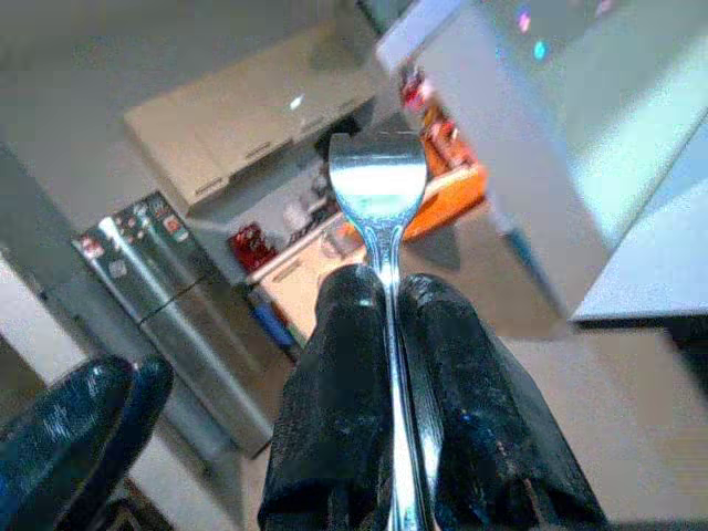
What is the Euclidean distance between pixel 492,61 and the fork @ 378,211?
12.8 inches
